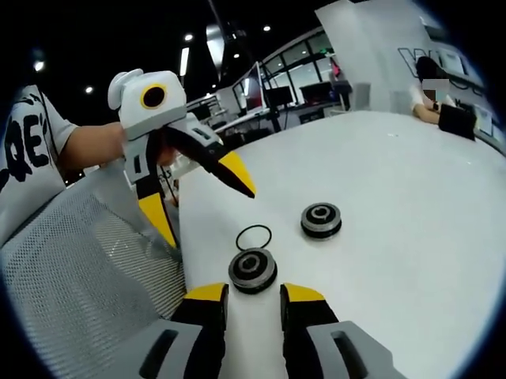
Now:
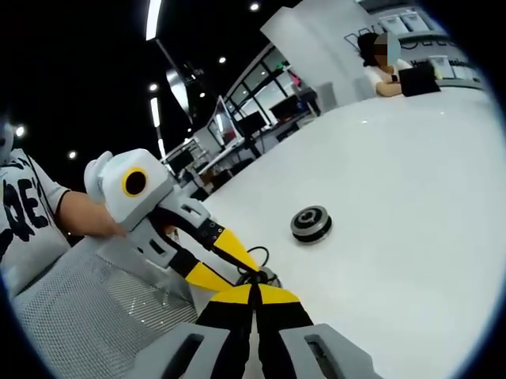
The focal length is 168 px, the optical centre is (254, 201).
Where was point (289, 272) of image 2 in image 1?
[290, 263]
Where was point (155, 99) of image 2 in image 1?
[187, 49]
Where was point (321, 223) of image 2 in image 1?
[332, 224]
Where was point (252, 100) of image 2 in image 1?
[285, 74]
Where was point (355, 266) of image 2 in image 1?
[353, 278]
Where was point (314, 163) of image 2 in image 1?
[335, 158]
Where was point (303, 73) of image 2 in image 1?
[344, 66]
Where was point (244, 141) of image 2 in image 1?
[268, 112]
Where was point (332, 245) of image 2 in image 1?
[339, 246]
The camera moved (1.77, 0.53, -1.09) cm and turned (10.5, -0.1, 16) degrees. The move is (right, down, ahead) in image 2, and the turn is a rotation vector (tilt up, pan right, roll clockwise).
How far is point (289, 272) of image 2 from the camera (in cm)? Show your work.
Same point in image 1: (290, 263)
Lens distortion: too large to triangulate
Estimated depth ≈ 14.6 cm
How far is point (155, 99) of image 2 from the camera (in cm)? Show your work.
Same point in image 1: (187, 49)
Lens distortion: too large to triangulate
Estimated depth ≈ 197.0 cm
